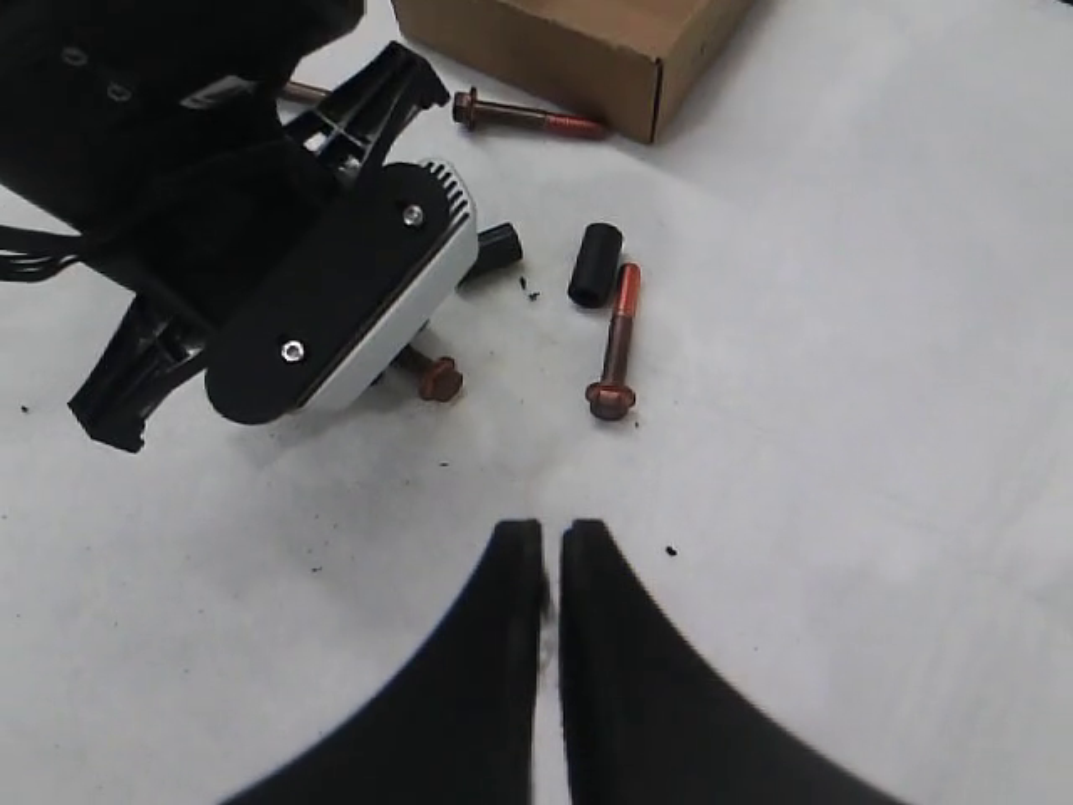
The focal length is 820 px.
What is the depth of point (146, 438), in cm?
34.2
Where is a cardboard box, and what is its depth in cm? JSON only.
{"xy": [570, 41], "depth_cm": 36.4}
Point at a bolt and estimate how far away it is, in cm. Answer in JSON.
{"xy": [619, 336], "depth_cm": 34.5}
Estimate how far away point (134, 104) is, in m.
0.183
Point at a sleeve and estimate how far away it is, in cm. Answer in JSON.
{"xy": [596, 262], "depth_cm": 35.5}
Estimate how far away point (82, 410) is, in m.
0.258
